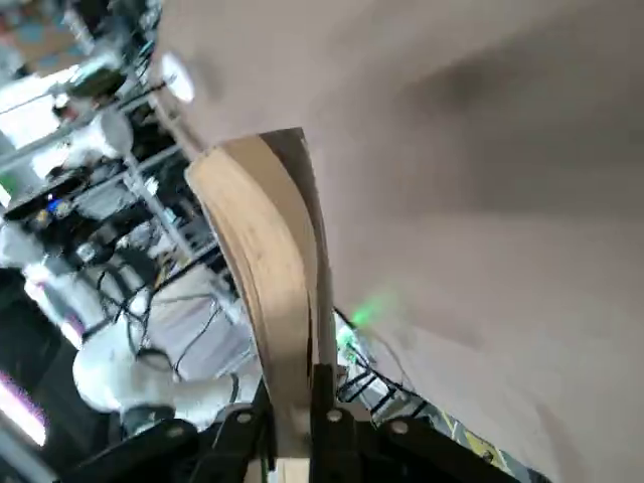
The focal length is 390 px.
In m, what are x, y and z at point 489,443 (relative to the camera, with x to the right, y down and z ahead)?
(0.386, 0.465, 0.898)

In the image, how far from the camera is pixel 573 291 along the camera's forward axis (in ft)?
1.449

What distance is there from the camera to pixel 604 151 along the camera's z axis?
1.078 ft

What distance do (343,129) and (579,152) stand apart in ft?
1.164

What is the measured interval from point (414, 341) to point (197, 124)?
0.961 m

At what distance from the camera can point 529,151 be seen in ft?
1.261

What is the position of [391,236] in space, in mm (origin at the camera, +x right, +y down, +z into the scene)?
(123, -11, 701)

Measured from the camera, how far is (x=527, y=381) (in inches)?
24.46

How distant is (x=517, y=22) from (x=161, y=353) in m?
0.914

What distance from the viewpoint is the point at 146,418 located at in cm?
86.4

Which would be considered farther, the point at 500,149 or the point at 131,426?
the point at 131,426

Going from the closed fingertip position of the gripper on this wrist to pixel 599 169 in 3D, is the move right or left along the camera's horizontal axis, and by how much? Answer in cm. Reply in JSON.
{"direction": "right", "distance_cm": 25.1}

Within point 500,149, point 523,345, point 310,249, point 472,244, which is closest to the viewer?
point 310,249

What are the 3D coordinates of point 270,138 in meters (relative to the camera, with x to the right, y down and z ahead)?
(-0.019, -0.037, 0.136)

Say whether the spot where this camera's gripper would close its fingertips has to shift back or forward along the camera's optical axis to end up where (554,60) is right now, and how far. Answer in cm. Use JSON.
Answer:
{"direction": "forward", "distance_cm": 16.2}

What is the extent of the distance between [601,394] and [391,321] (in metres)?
0.472

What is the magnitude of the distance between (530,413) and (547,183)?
472mm

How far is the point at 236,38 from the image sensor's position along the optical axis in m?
0.726

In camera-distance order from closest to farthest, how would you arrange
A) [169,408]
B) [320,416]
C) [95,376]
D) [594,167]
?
[320,416]
[594,167]
[95,376]
[169,408]

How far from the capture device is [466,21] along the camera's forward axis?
0.358m

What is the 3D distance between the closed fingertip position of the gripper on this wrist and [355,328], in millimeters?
1076

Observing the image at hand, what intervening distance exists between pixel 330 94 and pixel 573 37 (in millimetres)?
355

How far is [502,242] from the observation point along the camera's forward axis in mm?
486

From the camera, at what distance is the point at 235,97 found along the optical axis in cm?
89.3

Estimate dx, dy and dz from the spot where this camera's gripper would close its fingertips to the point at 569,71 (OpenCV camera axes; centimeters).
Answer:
(20.9, -19.4, 15.9)

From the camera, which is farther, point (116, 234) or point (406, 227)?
point (406, 227)

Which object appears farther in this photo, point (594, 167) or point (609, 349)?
point (609, 349)
